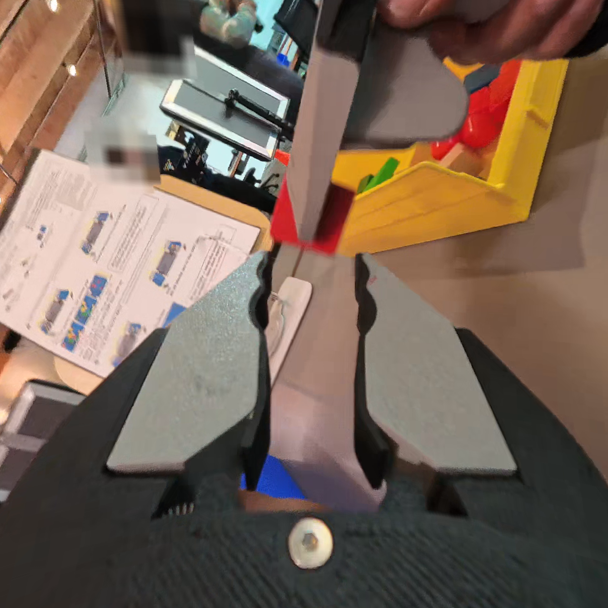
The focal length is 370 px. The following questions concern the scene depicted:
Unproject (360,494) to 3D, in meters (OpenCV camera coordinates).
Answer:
(0.048, 0.159, 0.315)

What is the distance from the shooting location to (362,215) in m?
0.331

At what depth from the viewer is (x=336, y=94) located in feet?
0.371

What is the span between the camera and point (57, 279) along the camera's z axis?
0.573 metres

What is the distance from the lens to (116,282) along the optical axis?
1.808 feet

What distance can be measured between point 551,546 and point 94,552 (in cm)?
6.5

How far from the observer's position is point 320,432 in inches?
16.09

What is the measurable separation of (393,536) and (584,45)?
0.189m

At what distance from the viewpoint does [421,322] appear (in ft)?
0.314

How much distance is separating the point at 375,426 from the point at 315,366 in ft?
1.348

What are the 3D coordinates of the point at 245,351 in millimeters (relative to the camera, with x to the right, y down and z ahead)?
(-14, 11, 88)

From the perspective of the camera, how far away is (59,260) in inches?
22.80

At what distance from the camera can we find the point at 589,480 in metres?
0.061

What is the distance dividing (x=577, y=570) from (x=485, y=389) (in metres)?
0.032

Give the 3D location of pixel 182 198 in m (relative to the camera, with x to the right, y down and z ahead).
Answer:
(-0.183, -0.161, 0.553)

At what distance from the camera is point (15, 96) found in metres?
4.486
